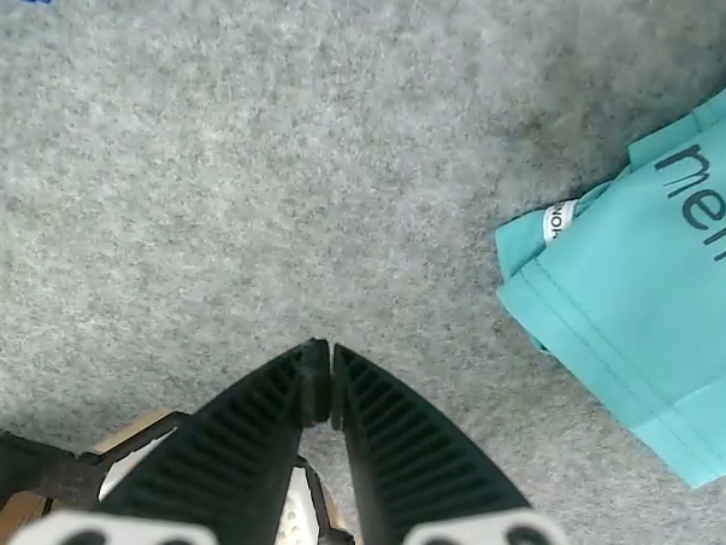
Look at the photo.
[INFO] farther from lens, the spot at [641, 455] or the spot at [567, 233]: the spot at [641, 455]
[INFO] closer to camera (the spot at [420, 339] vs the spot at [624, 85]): the spot at [624, 85]
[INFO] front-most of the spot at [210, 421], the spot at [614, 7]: the spot at [210, 421]
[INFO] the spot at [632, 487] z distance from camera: 10.3 inches
